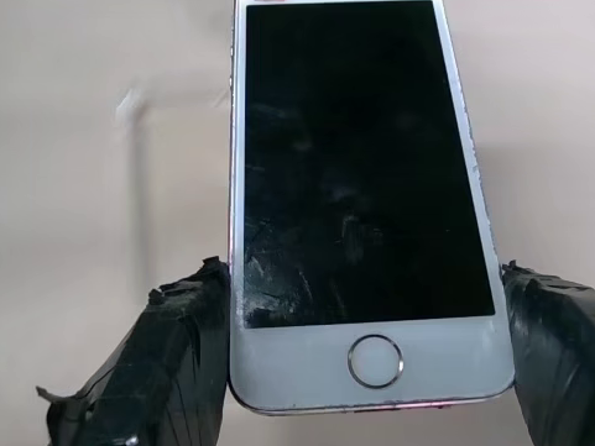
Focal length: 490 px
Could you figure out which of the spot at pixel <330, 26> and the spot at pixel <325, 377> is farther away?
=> the spot at pixel <330, 26>
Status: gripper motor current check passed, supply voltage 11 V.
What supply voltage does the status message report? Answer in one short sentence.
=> The reported supply voltage is 11 V.
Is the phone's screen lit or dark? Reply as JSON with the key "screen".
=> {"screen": "dark"}
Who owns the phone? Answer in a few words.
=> Can't tell from the photo.
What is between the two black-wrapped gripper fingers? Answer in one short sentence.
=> A white phone is between the two black-wrapped fingers.
